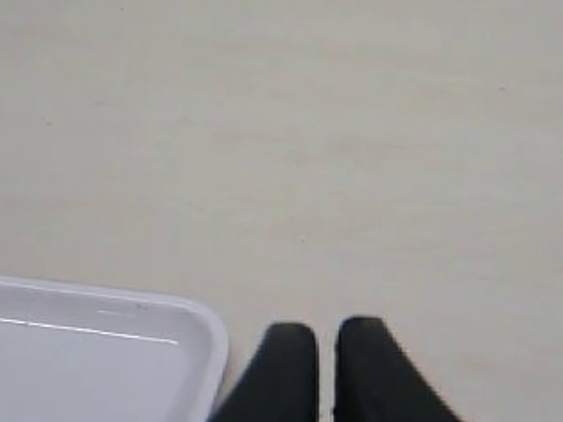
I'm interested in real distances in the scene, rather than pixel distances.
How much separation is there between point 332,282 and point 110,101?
0.723ft

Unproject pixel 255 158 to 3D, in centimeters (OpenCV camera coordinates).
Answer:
(-1.5, -3.0, 50.5)

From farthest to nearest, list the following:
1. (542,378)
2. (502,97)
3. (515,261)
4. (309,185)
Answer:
(502,97), (309,185), (515,261), (542,378)

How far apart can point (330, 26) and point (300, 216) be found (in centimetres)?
23.0

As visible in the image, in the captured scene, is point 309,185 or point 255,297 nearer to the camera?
point 255,297

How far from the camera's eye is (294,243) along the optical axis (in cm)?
44.4

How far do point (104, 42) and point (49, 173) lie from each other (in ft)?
0.54

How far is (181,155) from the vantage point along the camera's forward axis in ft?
1.67

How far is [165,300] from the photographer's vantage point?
0.39 m

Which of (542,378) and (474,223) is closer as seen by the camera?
(542,378)

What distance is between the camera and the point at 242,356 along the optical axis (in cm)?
38.4

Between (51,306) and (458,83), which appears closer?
(51,306)

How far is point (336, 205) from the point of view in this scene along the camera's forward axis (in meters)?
0.47

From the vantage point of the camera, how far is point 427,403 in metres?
0.09

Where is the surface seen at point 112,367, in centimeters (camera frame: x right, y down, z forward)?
(-7.2, 6.7, 38.2)

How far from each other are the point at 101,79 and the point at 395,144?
205mm

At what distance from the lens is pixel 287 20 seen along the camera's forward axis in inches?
25.71

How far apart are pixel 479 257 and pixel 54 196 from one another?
0.23 meters

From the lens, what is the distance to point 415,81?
0.57 metres

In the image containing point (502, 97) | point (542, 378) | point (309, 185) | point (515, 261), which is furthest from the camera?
point (502, 97)

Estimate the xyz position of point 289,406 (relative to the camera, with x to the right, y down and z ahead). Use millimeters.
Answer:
(1, 20, 91)

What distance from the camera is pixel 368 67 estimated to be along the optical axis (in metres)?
0.59

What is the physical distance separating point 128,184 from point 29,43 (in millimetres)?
199
